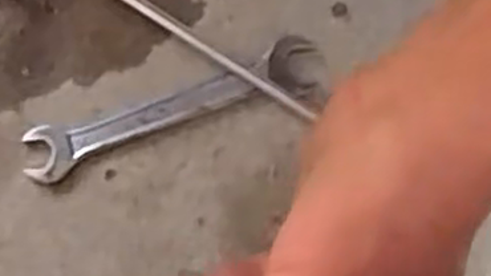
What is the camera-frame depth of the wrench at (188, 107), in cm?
59.3
